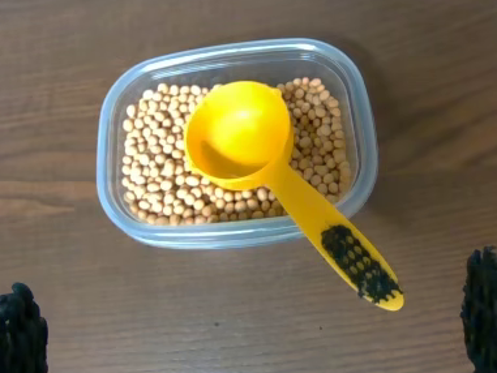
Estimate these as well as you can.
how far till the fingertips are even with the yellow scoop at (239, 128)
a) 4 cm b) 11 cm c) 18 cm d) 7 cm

c) 18 cm

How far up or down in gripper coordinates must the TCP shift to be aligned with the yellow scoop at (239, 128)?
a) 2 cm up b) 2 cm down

b) 2 cm down

